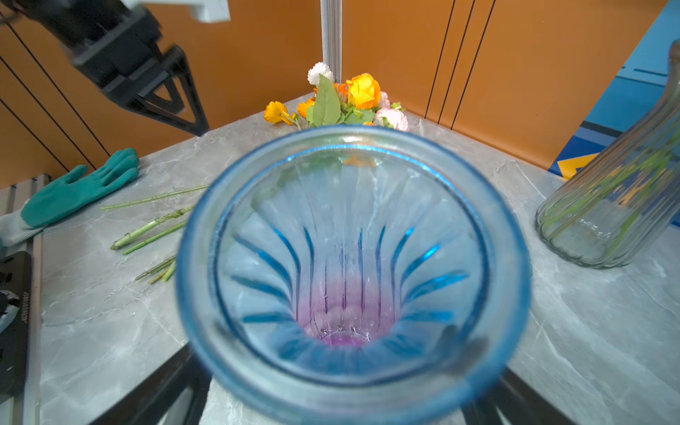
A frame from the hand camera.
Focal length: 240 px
Operator: Is the TCP nearer the fuzzy stem located at [192, 189] or the vase located at [603, 217]?
A: the vase
B: the fuzzy stem
Robot: A
